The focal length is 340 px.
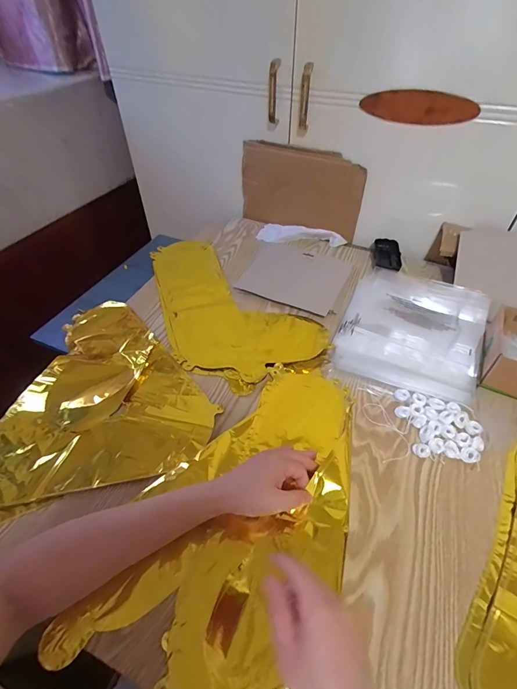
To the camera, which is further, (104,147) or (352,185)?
(104,147)

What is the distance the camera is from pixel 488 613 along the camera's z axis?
1.106 feet

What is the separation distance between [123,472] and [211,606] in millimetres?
182

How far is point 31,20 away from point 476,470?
5.179 feet

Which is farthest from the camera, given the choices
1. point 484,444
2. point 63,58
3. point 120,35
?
point 63,58

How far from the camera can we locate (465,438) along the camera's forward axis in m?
0.457

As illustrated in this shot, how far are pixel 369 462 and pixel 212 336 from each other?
31.2cm

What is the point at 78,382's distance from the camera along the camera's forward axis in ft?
1.640

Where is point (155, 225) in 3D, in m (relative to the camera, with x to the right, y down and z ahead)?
(-0.334, -0.385, 1.114)

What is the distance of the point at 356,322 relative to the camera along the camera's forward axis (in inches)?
23.84

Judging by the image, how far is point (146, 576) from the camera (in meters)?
0.358

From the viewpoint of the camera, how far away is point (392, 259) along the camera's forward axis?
766 millimetres

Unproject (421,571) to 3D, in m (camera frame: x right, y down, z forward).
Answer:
(0.172, 0.239, 0.363)

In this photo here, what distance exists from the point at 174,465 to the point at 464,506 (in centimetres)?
35.4

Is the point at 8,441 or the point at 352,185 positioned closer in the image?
the point at 8,441

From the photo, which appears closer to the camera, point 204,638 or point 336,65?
point 204,638

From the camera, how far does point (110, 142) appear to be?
1.141 metres

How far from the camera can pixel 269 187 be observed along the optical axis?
0.834m

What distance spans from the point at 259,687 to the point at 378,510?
203 mm

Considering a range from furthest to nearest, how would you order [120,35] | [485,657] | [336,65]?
1. [120,35]
2. [336,65]
3. [485,657]

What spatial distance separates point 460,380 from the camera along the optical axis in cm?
52.6

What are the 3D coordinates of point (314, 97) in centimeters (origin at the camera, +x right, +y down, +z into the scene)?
(10.7, -47.3, 65.8)

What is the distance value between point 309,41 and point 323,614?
0.838 m
